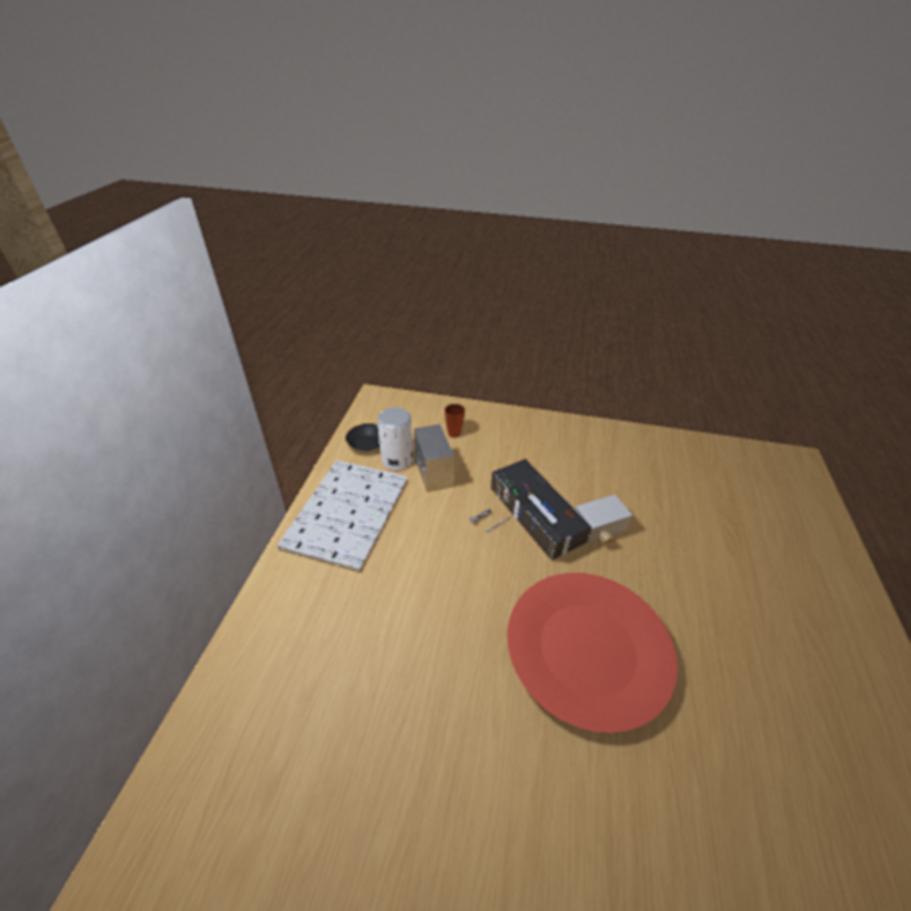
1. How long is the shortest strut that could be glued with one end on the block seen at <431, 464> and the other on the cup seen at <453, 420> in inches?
2.2 inches.
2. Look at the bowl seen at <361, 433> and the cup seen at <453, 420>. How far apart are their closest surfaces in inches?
5.1 inches.
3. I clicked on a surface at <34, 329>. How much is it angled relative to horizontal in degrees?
90°.
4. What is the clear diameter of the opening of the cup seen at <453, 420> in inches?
1.7 inches.
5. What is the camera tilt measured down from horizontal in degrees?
43°.
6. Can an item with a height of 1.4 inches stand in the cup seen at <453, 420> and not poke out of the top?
Yes.
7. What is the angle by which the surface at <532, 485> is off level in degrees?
0°.
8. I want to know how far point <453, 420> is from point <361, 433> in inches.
8.2 inches.
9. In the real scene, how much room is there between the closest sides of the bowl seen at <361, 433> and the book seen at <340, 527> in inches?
1.4 inches.
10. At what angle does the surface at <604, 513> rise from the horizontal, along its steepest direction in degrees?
1°.
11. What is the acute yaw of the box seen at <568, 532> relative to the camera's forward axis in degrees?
31°.
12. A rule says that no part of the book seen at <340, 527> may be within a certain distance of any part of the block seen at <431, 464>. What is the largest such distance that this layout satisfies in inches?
1.2 inches.
